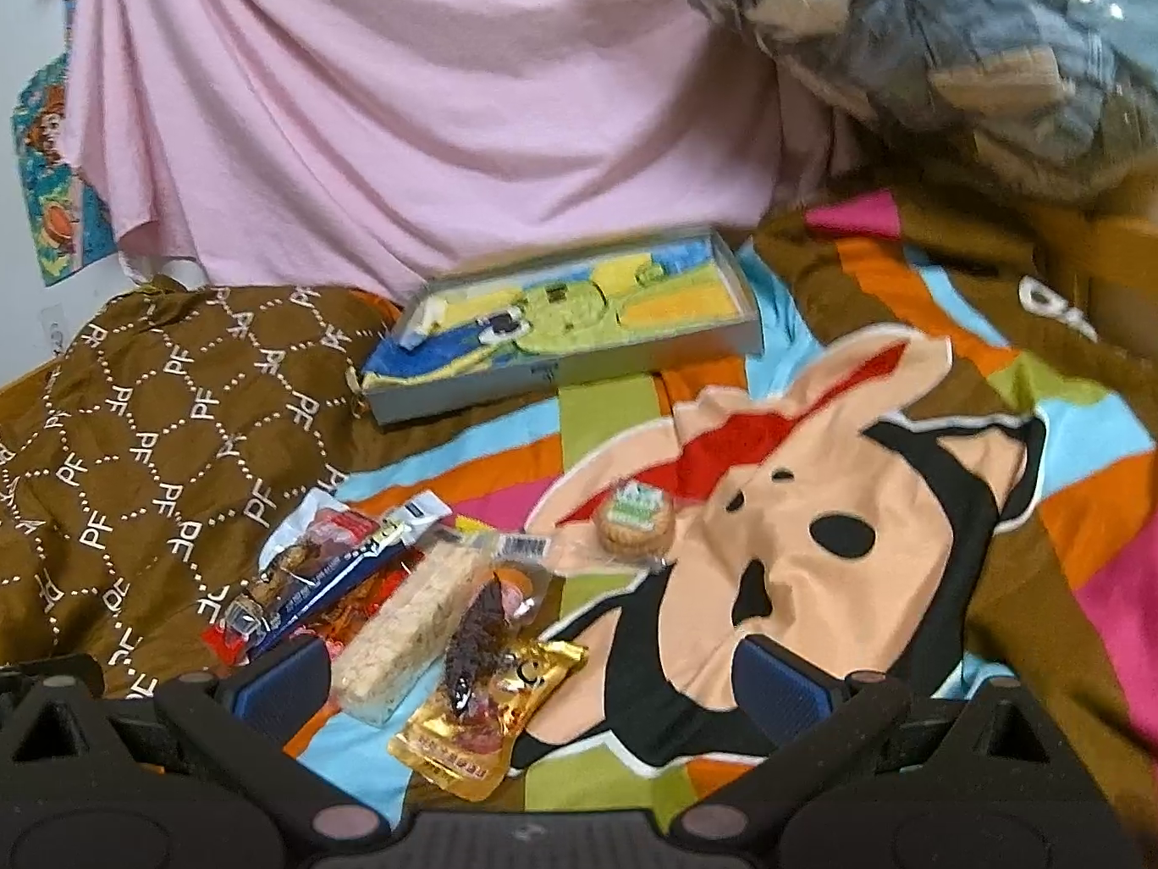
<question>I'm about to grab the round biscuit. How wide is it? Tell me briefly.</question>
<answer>Somewhere near 2.1 in.</answer>
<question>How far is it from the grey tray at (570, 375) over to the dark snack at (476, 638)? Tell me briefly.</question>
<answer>I'd say 10.4 in.</answer>
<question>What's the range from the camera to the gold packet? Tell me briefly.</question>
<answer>I'd say 11.7 in.</answer>
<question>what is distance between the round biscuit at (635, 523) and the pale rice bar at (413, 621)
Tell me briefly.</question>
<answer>The distance is about 6.0 in.</answer>
